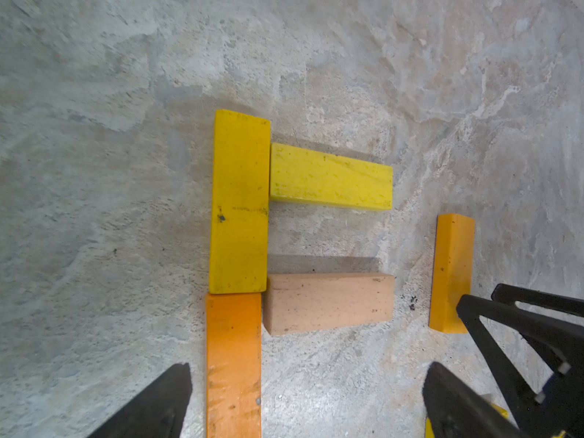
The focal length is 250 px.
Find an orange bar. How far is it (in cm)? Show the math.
Position in the image: (233, 366)
Endpoints: (206, 367), (261, 367)
Size in pixels = 261 − 206 = 55 px
True size ≈ 2.8 cm
Depth = focal length × true size ÷ size in pixels = 250 × 2.8 ÷ 55 = 12.7 cm
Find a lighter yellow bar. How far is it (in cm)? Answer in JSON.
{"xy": [331, 177], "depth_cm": 15.0}
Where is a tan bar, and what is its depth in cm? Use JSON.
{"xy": [329, 303], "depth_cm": 14.7}
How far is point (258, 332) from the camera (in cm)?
13.2
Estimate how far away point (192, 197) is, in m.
0.132
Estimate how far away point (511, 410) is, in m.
0.156
